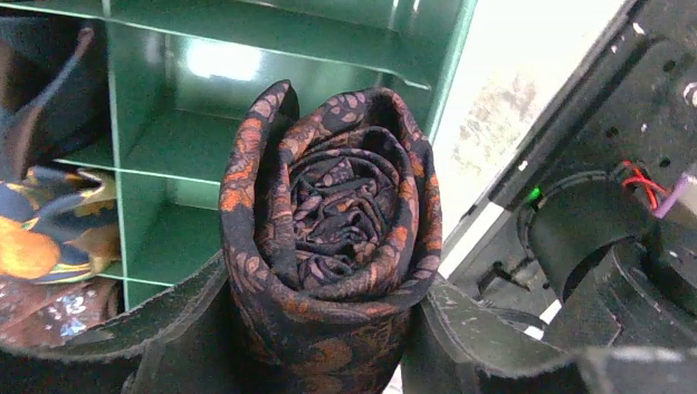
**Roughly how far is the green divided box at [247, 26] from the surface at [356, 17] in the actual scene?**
about 0.062 meters

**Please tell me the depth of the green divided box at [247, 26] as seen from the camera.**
about 0.190 meters

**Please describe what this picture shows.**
A gripper holds a rolled dark fabric item with an orange and pink paisley pattern above a green compartmented box, with other folded fabrics in compartments at the left and black equipment with red wires at the right.

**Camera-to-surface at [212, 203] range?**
about 0.273 meters

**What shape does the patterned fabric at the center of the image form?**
The fabric forms a rounded, spiral roll resembling a rose.

